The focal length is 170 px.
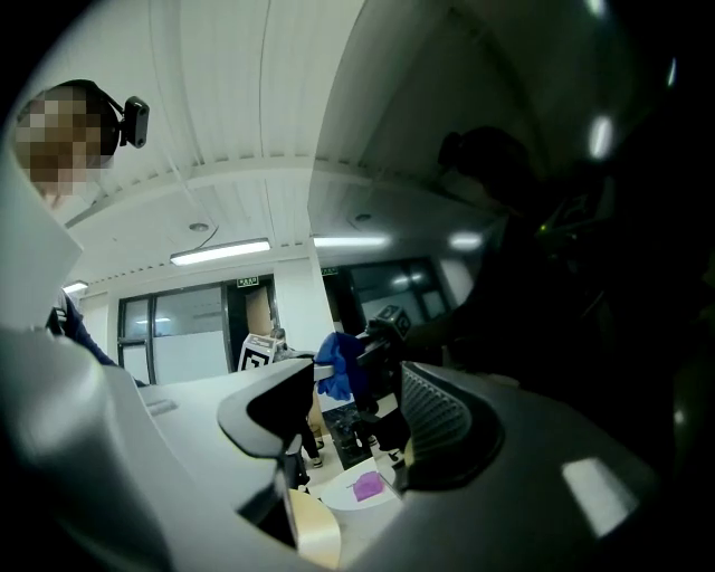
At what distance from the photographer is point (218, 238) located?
6.115ft

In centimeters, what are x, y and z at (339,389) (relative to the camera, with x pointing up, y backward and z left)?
(-21.6, -30.6, 4.3)

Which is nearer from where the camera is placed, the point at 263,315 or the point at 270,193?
the point at 270,193

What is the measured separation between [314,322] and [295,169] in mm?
1969

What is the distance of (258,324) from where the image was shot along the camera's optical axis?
103.13 inches

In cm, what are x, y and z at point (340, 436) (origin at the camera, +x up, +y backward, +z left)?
(-115.8, -100.7, 15.3)

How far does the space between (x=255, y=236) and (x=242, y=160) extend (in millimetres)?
1195

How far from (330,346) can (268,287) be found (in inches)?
112.78

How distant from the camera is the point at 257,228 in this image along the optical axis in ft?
6.525

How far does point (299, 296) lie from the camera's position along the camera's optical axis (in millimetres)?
2492

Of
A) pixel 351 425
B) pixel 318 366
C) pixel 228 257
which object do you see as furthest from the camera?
pixel 228 257

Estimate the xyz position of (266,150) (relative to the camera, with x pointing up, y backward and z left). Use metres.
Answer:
(1.135, -1.123, 0.809)

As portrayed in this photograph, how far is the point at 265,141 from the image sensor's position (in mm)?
1047

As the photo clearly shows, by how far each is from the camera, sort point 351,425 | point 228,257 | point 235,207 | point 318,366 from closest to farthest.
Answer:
point 318,366 → point 351,425 → point 235,207 → point 228,257

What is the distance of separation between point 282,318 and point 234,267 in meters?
1.113

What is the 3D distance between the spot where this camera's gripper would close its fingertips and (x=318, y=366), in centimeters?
24.1

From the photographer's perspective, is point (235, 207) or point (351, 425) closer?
point (351, 425)

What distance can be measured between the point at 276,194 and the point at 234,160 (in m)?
0.590

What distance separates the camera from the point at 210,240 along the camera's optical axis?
72.30 inches

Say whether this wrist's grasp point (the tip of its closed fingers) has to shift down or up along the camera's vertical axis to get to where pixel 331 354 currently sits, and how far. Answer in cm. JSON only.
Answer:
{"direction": "down", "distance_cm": 9.3}

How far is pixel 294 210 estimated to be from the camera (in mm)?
1924

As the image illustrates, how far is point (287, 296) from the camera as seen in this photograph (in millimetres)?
2436

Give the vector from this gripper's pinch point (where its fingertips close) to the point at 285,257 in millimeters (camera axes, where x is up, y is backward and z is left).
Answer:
(447, -2435, 1188)

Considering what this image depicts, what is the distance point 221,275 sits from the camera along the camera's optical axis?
7.537ft

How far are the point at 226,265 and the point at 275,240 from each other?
87.9 cm
